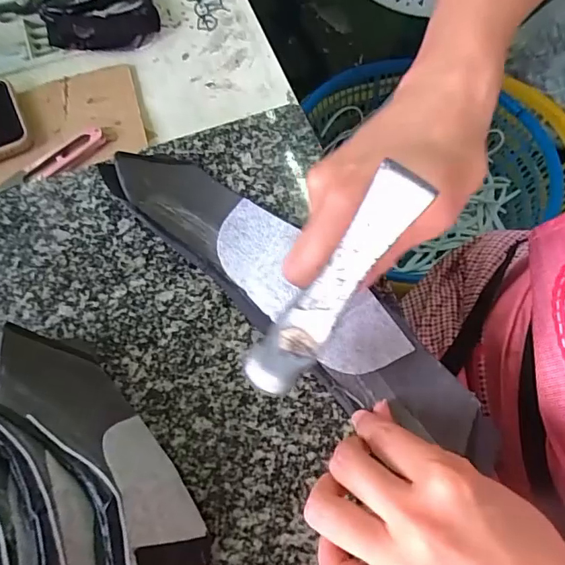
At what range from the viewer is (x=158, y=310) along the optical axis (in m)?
0.34

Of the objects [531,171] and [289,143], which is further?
[531,171]

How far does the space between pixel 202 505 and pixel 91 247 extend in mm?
193

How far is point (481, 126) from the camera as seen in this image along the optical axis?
240mm

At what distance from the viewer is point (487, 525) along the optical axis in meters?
0.21

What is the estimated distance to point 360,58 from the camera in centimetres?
145.4

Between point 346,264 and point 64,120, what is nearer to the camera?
point 346,264

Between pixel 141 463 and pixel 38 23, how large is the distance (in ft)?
1.40

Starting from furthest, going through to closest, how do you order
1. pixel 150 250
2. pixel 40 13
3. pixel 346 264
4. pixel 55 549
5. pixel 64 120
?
1. pixel 40 13
2. pixel 64 120
3. pixel 150 250
4. pixel 55 549
5. pixel 346 264

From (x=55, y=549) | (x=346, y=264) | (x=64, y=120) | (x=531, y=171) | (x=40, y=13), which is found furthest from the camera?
(x=531, y=171)

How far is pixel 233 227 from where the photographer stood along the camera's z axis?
0.35 meters

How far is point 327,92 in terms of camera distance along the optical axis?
102.5 cm

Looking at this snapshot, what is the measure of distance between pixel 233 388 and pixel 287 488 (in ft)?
0.23

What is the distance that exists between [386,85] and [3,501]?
3.428 ft

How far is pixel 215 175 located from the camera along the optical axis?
37.7 centimetres

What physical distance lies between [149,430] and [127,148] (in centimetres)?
23.5

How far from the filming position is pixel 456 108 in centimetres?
24.4

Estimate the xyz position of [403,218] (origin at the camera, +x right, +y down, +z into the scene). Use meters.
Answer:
(0.043, -0.023, 0.176)

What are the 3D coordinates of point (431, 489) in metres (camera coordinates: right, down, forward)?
(0.065, 0.090, 0.214)

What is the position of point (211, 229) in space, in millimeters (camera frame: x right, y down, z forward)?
(-51, -39, 354)

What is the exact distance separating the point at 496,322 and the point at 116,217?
322 millimetres

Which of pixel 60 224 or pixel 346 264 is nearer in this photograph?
pixel 346 264

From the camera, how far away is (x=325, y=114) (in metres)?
1.05
